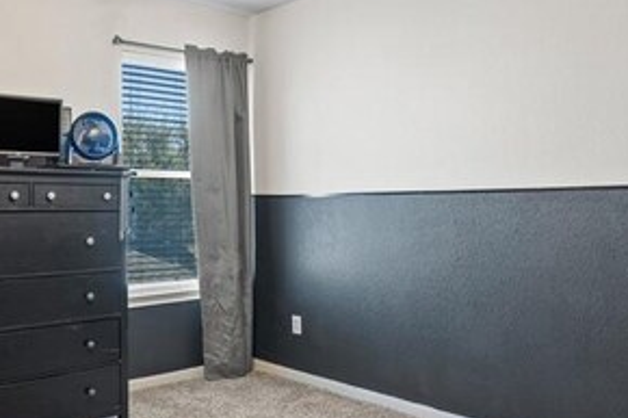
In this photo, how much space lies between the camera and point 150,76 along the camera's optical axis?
3.89m

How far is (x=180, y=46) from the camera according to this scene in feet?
13.0

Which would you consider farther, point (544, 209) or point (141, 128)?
point (141, 128)

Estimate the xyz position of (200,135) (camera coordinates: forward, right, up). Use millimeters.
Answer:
(3932, -714, 452)

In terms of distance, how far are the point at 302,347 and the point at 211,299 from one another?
63 centimetres

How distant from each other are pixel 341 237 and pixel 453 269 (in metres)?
0.72

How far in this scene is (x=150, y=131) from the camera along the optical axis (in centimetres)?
388

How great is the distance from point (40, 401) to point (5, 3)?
2.02 meters

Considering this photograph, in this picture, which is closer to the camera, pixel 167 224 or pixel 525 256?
pixel 525 256

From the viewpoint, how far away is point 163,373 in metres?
3.83

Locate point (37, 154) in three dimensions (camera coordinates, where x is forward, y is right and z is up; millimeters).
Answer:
(2778, -1259, 248)

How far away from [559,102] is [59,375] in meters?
2.49

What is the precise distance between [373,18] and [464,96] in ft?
2.40

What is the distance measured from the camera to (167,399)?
351 centimetres

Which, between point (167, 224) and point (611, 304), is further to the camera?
point (167, 224)

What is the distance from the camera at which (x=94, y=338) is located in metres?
2.84

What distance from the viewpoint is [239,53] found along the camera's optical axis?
4247 millimetres

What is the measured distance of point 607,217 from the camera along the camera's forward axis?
2939mm

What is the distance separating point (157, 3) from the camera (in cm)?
385

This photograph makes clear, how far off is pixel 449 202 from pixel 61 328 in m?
1.98

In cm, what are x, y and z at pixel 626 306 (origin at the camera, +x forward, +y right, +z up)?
(288, 121, -39)
